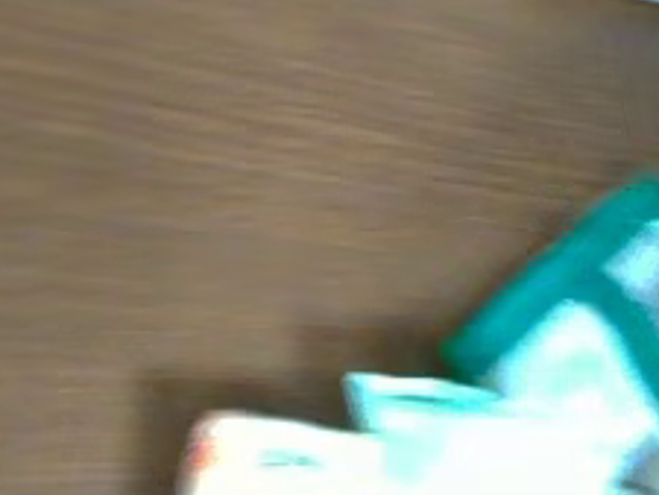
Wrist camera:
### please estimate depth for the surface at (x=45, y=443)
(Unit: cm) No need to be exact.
around 29 cm

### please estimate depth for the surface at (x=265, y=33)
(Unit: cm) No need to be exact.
around 35 cm

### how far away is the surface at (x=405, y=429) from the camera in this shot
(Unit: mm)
around 324 mm

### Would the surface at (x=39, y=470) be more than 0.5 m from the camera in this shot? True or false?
false

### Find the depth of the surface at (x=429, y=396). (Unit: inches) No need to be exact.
around 13 in

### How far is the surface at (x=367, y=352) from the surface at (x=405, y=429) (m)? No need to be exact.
around 0.03 m

